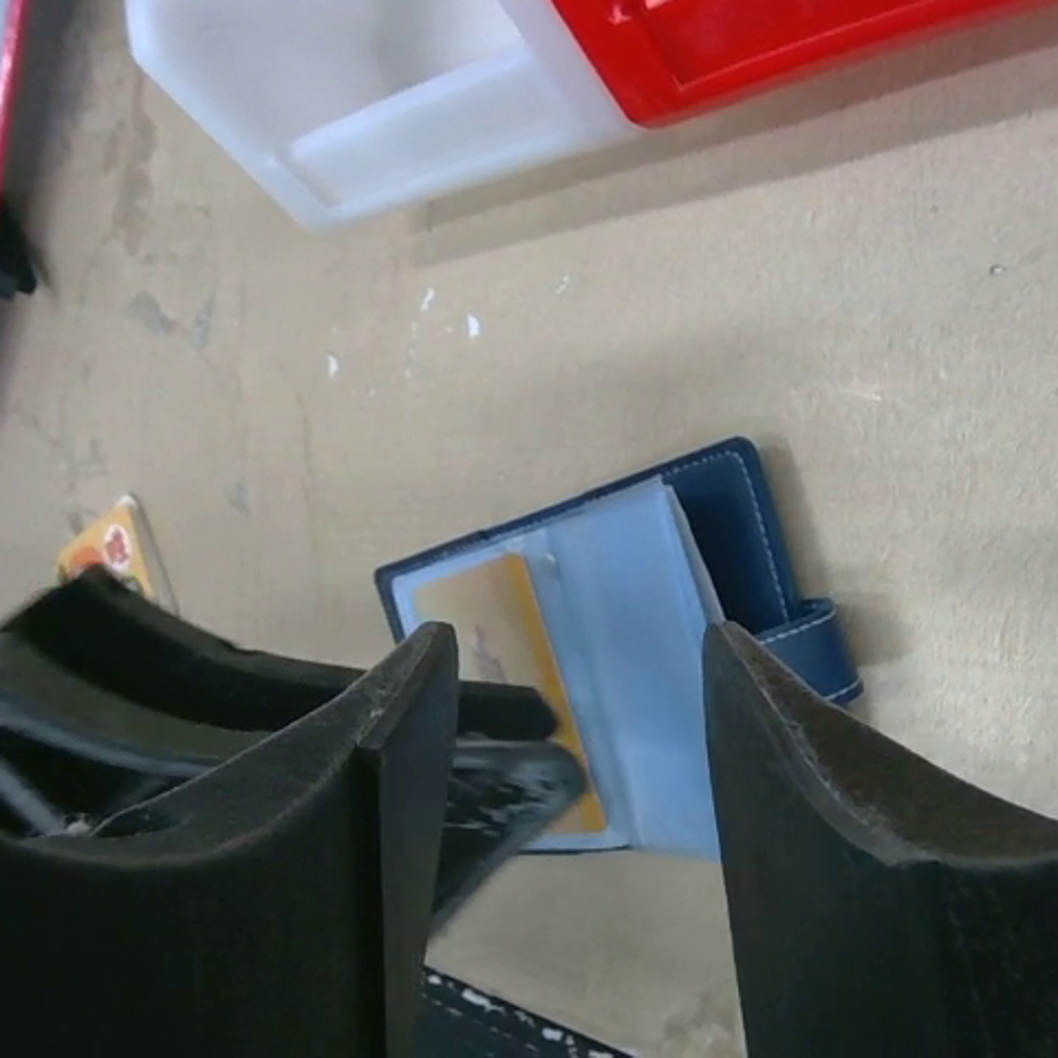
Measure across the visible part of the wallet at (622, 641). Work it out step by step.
Actual size ≈ 10.2 cm
Opposite edges: (570, 501), (701, 855)
Size in pixels = sqrt((701 - 570)^2 + (855 - 501)^2) = 377 px
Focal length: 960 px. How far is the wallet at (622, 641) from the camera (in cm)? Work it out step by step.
Depth = focal length * actual size / size in pixels = 960 * 10.2 / 377 = 26.0 cm
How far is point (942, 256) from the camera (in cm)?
20.3
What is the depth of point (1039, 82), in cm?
18.6
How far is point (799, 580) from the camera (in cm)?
23.7
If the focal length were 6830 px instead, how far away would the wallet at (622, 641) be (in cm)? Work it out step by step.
Depth = focal length * actual size / size in pixels = 6830 * 10.2 / 377 = 184.8 cm
